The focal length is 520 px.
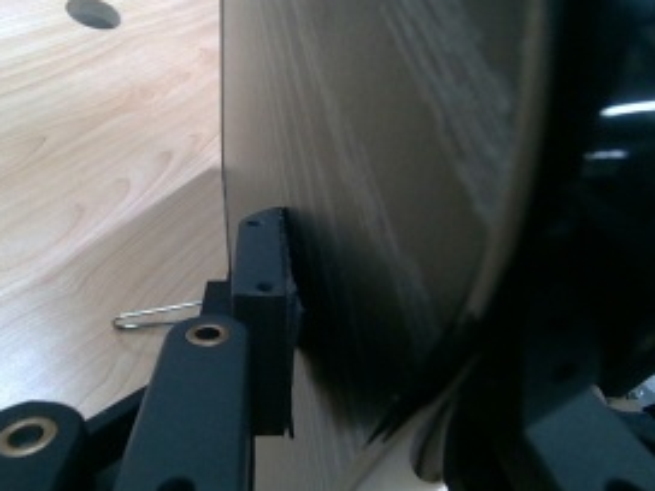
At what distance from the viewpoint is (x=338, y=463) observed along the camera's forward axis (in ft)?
0.272

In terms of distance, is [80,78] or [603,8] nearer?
[603,8]

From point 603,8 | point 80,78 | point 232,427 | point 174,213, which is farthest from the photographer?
point 80,78

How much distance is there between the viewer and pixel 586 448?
6.0 centimetres

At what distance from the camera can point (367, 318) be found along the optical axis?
0.234 feet

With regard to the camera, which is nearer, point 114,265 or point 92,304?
point 92,304

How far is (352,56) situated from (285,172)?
0.062 m

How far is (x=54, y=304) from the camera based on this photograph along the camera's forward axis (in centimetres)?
28.3

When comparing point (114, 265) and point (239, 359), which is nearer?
point (239, 359)

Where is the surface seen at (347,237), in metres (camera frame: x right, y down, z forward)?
(0.003, -0.001, 0.078)

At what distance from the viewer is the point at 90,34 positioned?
43.8 centimetres

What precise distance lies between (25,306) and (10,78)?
0.199m

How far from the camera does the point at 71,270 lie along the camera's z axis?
30.0cm

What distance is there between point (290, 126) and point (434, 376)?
0.080m

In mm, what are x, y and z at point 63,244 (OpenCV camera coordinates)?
(-164, -1, 308)

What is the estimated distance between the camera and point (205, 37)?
51.7 centimetres

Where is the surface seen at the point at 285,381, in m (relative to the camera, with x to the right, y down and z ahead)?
(-0.007, 0.023, 0.087)

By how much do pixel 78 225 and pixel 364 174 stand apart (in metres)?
0.299

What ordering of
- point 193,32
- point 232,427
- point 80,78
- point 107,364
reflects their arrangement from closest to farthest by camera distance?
point 232,427 < point 107,364 < point 80,78 < point 193,32

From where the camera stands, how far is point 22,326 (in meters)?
0.267

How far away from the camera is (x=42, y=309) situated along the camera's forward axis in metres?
0.278

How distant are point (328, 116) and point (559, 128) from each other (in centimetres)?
4.8

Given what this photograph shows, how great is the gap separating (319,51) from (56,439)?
0.071 meters
